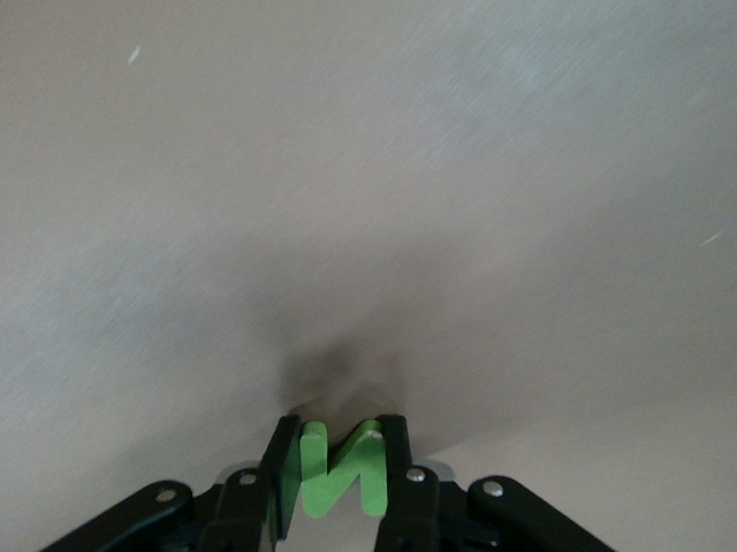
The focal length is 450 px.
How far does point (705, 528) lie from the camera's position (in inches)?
6.57

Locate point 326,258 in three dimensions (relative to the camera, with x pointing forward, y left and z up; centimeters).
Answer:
(15.0, 1.5, 0.7)

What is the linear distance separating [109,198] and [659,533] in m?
0.23

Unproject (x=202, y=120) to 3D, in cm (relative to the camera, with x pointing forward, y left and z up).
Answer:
(14.2, 5.4, 5.1)

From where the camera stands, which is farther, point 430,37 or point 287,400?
point 287,400

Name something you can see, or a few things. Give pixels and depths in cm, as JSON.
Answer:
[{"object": "small green plastic letter", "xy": [340, 468], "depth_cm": 15.2}]

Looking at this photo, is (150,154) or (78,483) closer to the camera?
(150,154)

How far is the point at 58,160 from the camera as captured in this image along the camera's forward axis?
0.475ft

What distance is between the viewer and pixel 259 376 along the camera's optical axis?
158mm

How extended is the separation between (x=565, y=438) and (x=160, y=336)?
0.490 ft

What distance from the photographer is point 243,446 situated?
16.3cm

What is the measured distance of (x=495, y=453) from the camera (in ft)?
0.53

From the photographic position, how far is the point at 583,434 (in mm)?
160

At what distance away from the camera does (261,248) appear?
0.491 ft

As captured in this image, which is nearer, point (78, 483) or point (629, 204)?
point (629, 204)

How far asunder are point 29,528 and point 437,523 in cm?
17.0

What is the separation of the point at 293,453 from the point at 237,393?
0.106 ft

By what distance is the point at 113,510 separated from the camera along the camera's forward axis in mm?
103
